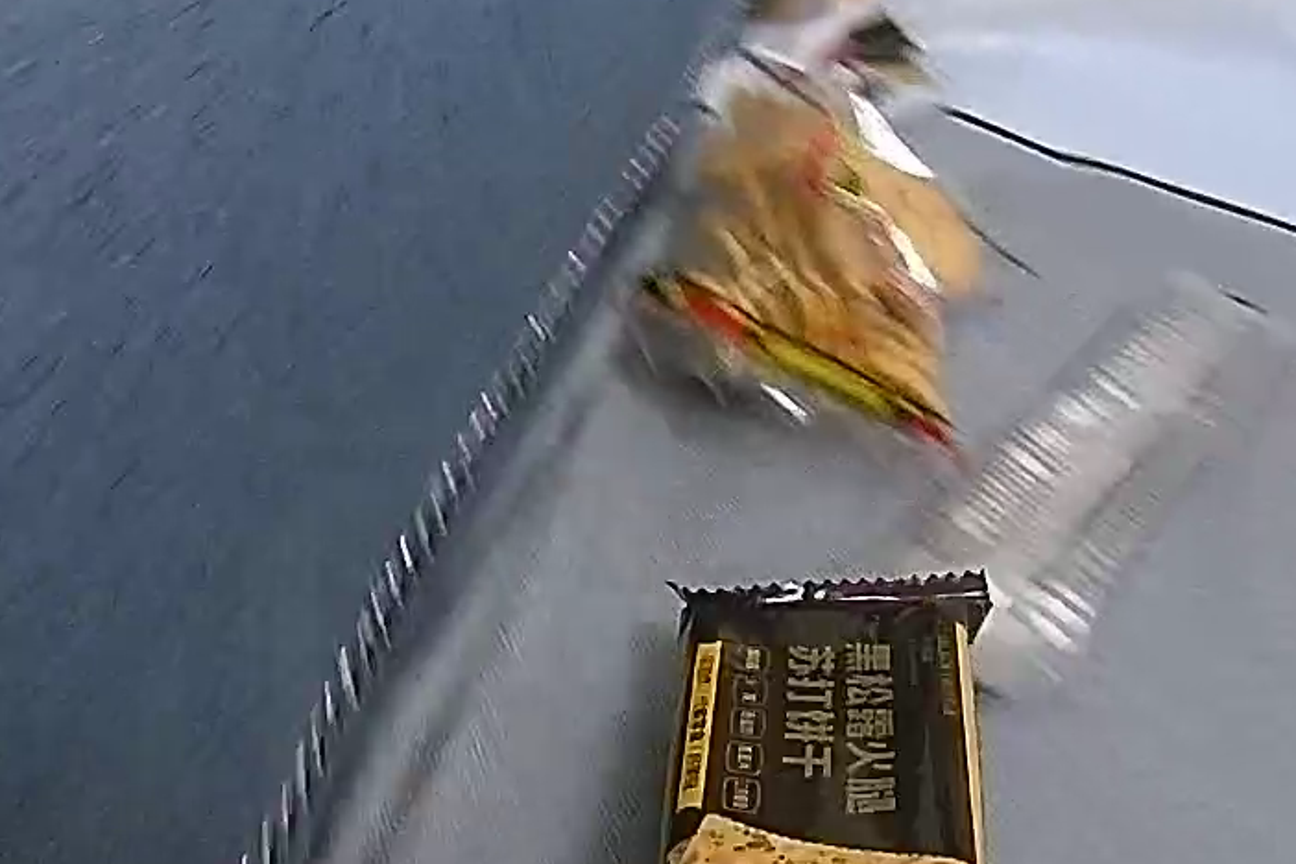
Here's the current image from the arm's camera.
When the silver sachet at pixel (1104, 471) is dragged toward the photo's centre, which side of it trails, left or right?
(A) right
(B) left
A

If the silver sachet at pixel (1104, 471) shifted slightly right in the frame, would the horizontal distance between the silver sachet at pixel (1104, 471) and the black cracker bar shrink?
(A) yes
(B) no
B

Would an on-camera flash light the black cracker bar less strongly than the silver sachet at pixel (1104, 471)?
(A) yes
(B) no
B

